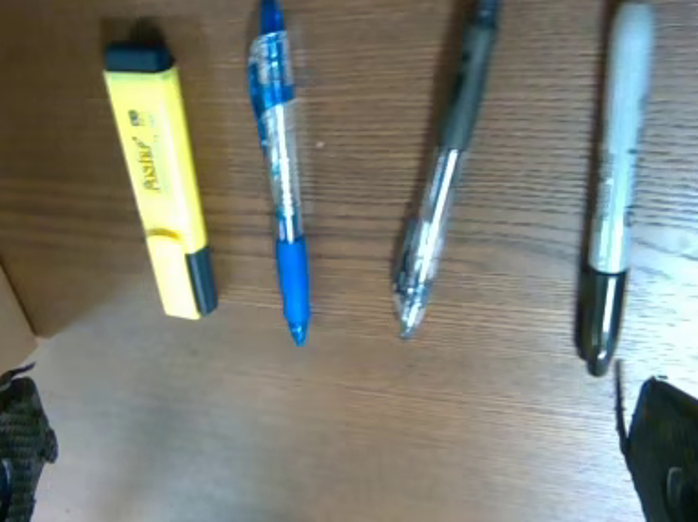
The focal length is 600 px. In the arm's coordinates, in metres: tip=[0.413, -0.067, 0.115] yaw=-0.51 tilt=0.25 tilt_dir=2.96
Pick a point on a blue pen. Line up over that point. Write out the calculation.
Blue pen: pixel (269, 68)
Where the gripper would land: (429, 122)
Offset right in the picture ≈ -0.053 m
Offset up in the picture ≈ 0.017 m
Picture right, in the arm's axes = (cos(yaw), sin(yaw)) = (cos(-0.51), sin(-0.51)) = (0.873, -0.488)
Picture up, in the arm's axes = (-sin(yaw), cos(yaw)) = (0.488, 0.873)
Move = offset right · picture right + offset up · picture up = -0.053 · (0.873, -0.488) + 0.017 · (0.488, 0.873) = (-0.038, 0.041) m
New position = tip + move = (0.413, -0.067) + (-0.038, 0.041) = (0.375, -0.026) m
Length of the move = √((-0.038)² + 0.041²) = 0.056 m
Lined up already (within 0.02 m)? 0.056 ≥ 0.02, so no
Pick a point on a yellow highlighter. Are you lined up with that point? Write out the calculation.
Yellow highlighter: pixel (139, 62)
Where the gripper would land: (429, 122)
Offset right in the picture ≈ -0.100 m
Offset up in the picture ≈ 0.016 m
Picture right, in the arm's axes = (cos(yaw), sin(yaw)) = (cos(-0.51), sin(-0.51)) = (0.873, -0.488)
Picture up, in the arm's axes = (-sin(yaw), cos(yaw)) = (0.488, 0.873)
Move = offset right · picture right + offset up · picture up = -0.100 · (0.873, -0.488) + 0.016 · (0.488, 0.873) = (-0.079, 0.063) m
New position = tip + move = (0.413, -0.067) + (-0.079, 0.063) = (0.334, -0.004) m
Length of the move = √((-0.079)² + 0.063²) = 0.101 m
Lined up (within 0.02 m)? 0.101 ≥ 0.02, so no
